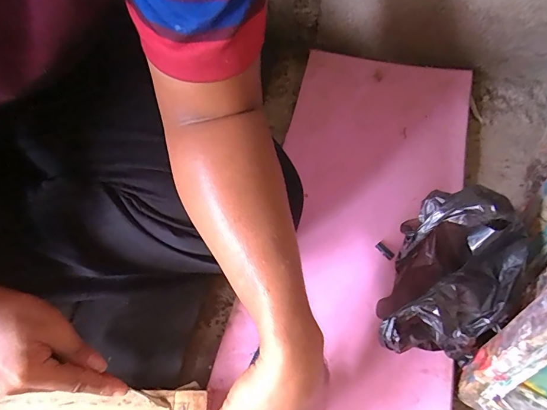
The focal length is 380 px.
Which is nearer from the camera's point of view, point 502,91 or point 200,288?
point 200,288

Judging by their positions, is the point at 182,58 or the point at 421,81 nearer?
the point at 182,58

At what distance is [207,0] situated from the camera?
0.268m

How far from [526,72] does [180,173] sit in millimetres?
569

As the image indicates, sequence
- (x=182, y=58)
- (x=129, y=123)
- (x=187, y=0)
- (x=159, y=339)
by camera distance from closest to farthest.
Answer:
(x=187, y=0)
(x=182, y=58)
(x=129, y=123)
(x=159, y=339)

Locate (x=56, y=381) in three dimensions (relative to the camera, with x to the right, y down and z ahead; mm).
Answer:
(-197, 162, 361)

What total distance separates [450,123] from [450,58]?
0.406 ft

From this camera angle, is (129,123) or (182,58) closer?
(182,58)

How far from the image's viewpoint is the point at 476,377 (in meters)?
0.375

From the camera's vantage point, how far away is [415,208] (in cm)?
51.0

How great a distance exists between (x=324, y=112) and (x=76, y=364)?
18.45 inches

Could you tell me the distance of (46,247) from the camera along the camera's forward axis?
46.9 centimetres

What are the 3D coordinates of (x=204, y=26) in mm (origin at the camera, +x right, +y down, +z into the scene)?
(-49, -128, 285)

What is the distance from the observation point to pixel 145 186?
0.420 m

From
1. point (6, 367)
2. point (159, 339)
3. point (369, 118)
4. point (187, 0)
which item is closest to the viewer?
point (187, 0)

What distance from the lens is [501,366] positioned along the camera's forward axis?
1.139 feet

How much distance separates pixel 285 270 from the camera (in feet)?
1.079

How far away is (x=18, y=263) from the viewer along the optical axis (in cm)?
45.6

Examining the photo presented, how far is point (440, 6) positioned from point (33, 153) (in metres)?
0.577

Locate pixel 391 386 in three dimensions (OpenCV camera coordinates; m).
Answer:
(0.133, 0.204, 0.416)

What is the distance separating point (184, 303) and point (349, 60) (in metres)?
0.470

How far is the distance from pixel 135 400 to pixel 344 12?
599 millimetres

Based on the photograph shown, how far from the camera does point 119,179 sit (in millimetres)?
427
